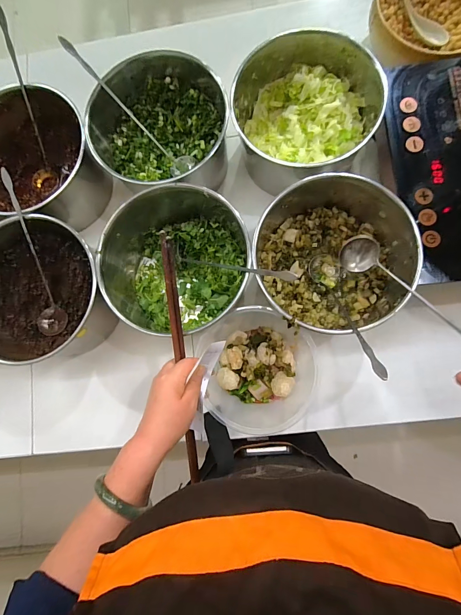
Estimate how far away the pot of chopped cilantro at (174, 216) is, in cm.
49.7
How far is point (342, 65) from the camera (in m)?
0.46
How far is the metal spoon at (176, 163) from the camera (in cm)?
51.7
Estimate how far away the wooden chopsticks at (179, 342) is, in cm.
43.4
